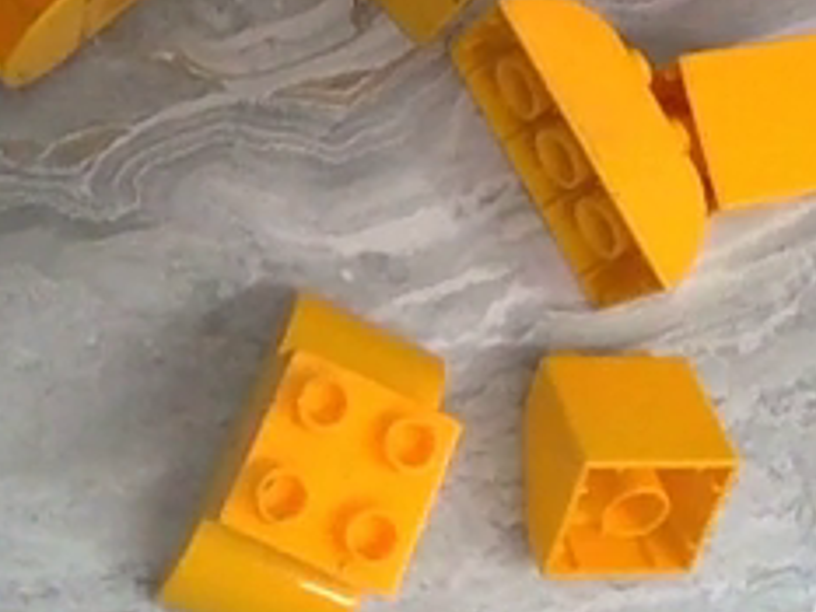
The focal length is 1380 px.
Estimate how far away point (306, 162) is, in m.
0.278
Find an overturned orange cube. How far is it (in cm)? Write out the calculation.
Pixel: (628, 459)
Edges: (628, 354), (628, 575)
Apparent size = 575 − 354 = 221 px
Actual size ≈ 4.3 cm
Depth = focal length × actual size ÷ apparent size = 1380 × 4.3 ÷ 221 = 26.9 cm
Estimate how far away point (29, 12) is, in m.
0.243
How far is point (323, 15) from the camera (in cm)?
28.7
